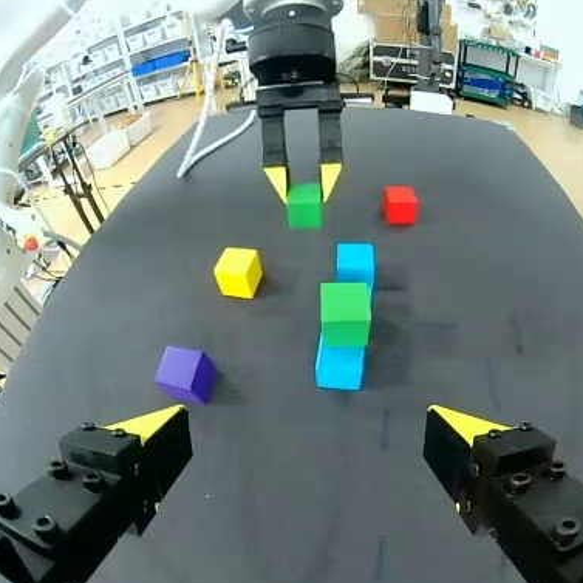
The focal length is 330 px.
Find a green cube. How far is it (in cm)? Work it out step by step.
Position in the image: (345, 300)
Endpoints: (345, 283), (345, 345)
Apparent span = 345 - 283 = 62 px
Actual span ≈ 3.9 cm
Depth = focal length · actual span / apparent span = 330 · 3.9 / 62 = 20.8 cm
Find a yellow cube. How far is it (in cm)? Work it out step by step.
Position in the image: (238, 272)
Endpoints: (238, 248), (238, 296)
Apparent span = 296 - 248 = 48 px
Actual span ≈ 4.1 cm
Depth = focal length · actual span / apparent span = 330 · 4.1 / 48 = 28.2 cm
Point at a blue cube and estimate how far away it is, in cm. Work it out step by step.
Position in the image: (337, 362)
Endpoints: (315, 361), (362, 367)
Apparent span = √((362 - 315)² + (367 - 361)²) = 47 px
Actual span ≈ 3.0 cm
Depth = focal length · actual span / apparent span = 330 · 3.0 / 47 = 21.1 cm
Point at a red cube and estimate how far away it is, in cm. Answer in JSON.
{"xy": [399, 198], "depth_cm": 32.1}
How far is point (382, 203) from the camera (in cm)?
36.2
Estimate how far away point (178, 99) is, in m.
3.56
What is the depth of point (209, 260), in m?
0.32
